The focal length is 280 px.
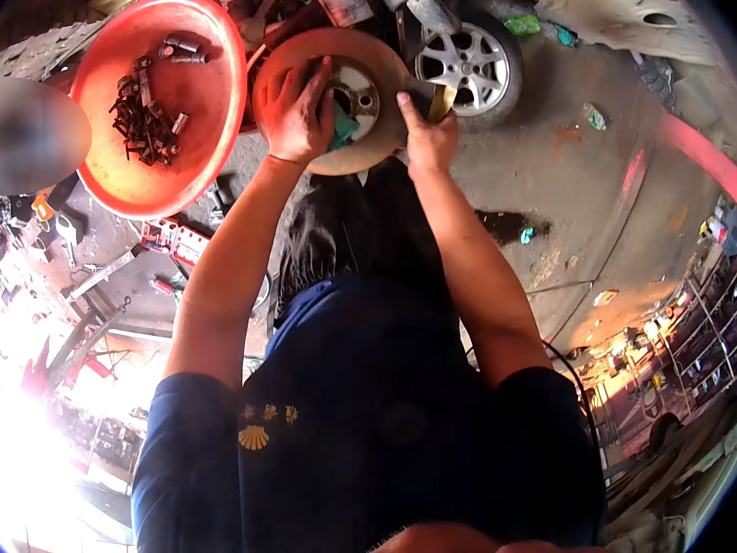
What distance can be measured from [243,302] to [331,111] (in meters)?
0.286

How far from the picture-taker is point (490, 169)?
4.050 feet

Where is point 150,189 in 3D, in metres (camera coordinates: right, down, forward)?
(-0.377, -0.154, 0.368)

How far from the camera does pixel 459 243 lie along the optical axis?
1.225ft

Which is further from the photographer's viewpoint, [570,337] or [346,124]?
[570,337]

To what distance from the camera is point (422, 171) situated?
38.5 centimetres

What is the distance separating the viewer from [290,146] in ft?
1.144

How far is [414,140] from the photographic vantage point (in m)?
0.379

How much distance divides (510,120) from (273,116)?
1102 mm

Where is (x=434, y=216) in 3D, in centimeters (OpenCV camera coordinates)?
(9.6, -8.6, 39.4)

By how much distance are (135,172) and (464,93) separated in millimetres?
1093

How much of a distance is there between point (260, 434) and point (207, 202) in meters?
1.415

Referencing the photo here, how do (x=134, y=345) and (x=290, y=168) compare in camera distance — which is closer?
(x=290, y=168)

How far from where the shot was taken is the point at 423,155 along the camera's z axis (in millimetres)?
374

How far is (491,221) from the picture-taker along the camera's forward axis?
149.1 cm

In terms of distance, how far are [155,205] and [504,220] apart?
63.72 inches

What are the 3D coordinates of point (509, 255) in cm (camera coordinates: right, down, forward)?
(92.1, -13.6, 167.9)

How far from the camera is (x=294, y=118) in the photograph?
12.40 inches

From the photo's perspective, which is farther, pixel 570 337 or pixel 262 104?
pixel 570 337

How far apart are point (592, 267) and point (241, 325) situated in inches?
97.89

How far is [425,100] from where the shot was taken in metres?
0.368
